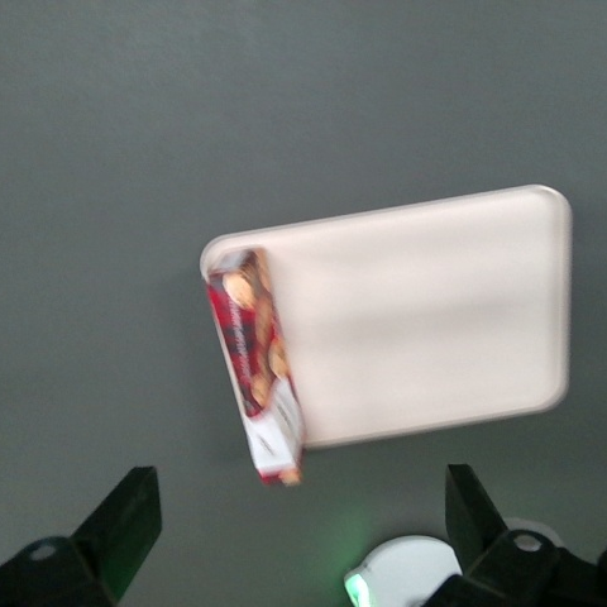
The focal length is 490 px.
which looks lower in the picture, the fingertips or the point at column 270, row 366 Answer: the fingertips
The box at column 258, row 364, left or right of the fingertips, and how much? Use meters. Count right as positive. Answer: -0.055
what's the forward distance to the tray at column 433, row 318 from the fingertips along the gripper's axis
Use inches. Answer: 14.5
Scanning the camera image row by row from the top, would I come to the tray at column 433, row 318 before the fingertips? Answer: yes
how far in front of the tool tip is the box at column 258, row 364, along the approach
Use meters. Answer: 0.276
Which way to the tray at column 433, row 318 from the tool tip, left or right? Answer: right
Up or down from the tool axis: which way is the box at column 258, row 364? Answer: down
